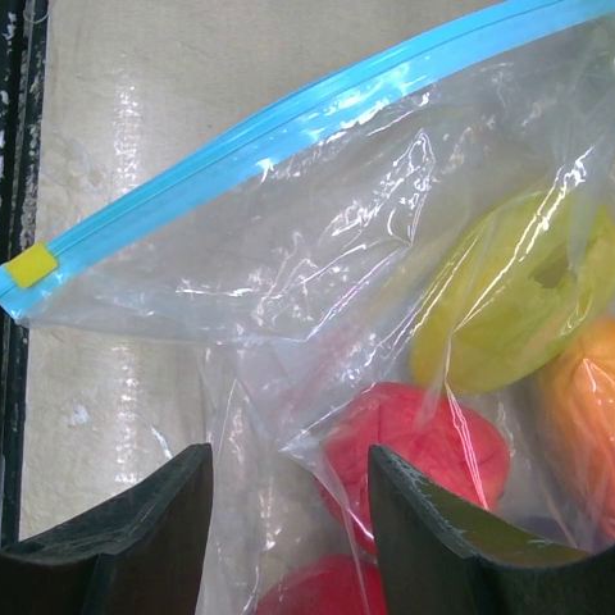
Q: Which way should the wrist camera pan, right or left, to bring the yellow-green disc to the middle of the image?
A: right
Q: Which side of the yellow-green disc do I nudge, right or left, so it ends up closer to the middle of the image?
A: right
